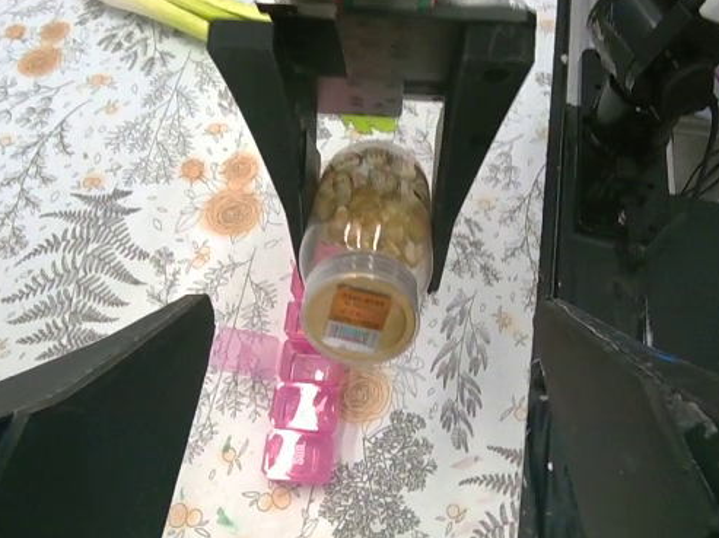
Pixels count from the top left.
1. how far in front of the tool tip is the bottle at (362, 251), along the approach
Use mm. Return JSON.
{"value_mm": 41}
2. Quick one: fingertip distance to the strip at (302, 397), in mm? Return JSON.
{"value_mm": 215}
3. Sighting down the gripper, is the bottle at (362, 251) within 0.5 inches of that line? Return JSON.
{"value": false}
